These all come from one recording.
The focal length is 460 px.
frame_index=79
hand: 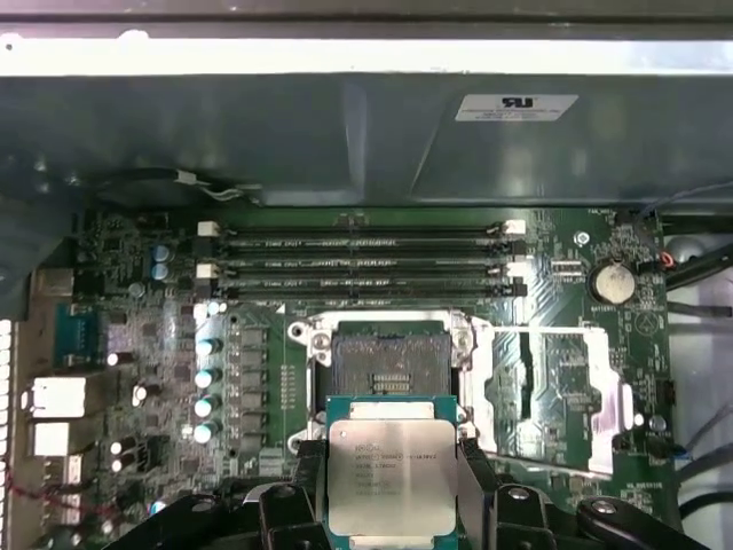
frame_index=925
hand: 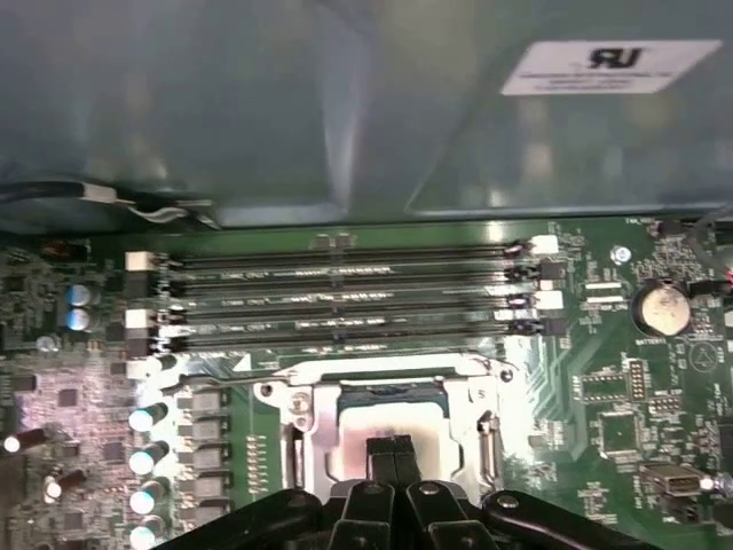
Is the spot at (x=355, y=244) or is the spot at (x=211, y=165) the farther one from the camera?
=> I think the spot at (x=355, y=244).
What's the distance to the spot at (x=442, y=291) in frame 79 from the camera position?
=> Around 23.0 cm.
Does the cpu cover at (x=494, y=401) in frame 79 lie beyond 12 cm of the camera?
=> Yes.
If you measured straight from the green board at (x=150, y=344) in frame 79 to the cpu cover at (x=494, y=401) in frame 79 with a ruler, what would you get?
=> Best guess: 17.5 cm.
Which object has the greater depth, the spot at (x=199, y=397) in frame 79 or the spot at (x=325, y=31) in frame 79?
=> The farther one is the spot at (x=199, y=397) in frame 79.
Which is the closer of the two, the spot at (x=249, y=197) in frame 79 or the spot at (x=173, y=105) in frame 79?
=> The spot at (x=173, y=105) in frame 79 is the nearer one.
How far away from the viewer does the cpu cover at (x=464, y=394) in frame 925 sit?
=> Around 17.3 cm.
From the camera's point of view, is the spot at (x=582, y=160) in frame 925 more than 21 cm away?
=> No.
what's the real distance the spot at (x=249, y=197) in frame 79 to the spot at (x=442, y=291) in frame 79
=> Approximately 10.8 cm.
